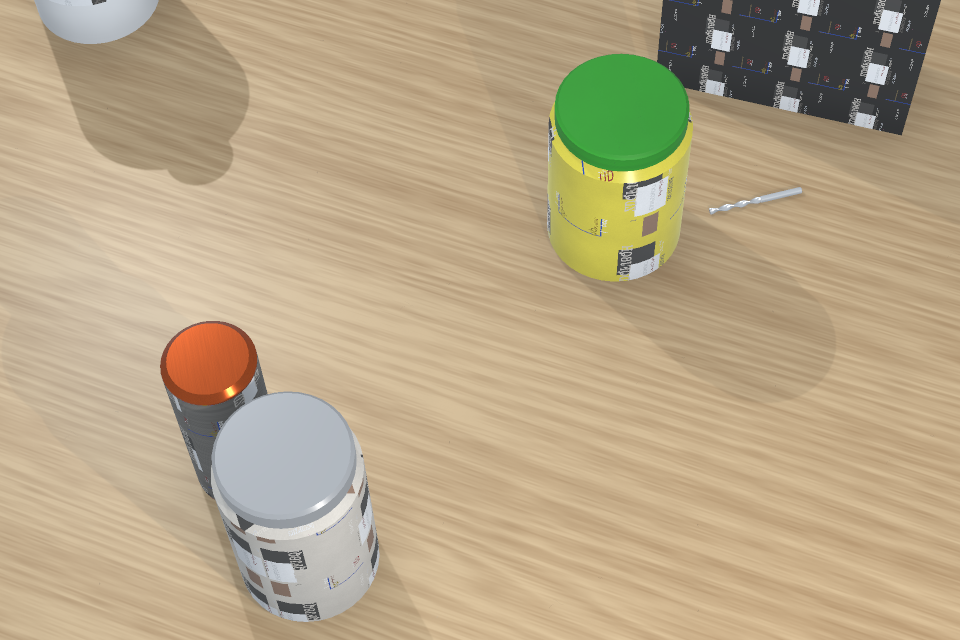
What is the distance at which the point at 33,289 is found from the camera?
3.791 ft

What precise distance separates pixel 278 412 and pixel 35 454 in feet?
0.736

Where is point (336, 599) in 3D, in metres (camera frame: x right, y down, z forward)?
(-0.081, 0.158, 1.009)

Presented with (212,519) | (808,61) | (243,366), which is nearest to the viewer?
(243,366)

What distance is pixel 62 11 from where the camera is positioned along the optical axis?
4.054 ft

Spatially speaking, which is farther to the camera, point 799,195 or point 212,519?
point 799,195

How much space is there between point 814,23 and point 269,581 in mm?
492

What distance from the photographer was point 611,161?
1037 millimetres

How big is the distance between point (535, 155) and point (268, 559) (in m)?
0.375

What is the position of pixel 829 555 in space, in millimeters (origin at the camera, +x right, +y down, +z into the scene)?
(205, 138, 1045)

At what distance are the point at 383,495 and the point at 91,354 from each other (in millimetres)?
213

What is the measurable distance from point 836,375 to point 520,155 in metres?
0.260

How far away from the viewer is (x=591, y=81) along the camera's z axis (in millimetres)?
1064

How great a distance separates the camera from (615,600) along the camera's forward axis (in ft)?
3.392

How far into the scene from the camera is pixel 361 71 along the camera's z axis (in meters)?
1.243

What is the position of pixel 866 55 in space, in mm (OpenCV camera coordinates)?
(248, -170, 1146)

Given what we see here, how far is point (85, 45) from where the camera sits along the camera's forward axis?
126.1 cm

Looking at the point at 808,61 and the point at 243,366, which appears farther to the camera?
the point at 808,61

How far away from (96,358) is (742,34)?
46.6 centimetres

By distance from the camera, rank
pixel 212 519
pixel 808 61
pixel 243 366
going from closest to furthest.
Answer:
1. pixel 243 366
2. pixel 212 519
3. pixel 808 61

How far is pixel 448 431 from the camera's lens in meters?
1.094

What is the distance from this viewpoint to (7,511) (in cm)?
107.3

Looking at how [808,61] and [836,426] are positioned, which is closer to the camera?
[836,426]
